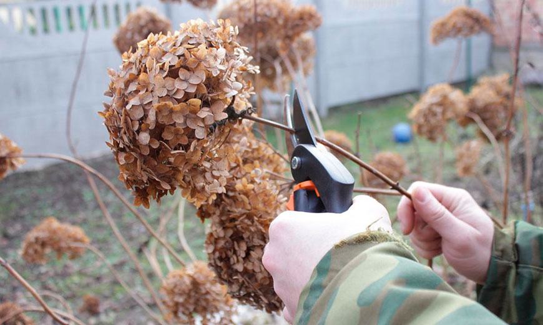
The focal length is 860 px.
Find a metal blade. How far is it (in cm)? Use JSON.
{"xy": [289, 124], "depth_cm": 72.4}
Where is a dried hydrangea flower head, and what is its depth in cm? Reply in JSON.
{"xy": [178, 111], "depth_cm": 64.5}
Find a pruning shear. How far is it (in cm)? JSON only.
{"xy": [314, 168], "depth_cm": 67.1}
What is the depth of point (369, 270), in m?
0.59
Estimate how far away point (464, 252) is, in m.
0.86
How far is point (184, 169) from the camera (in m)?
0.67
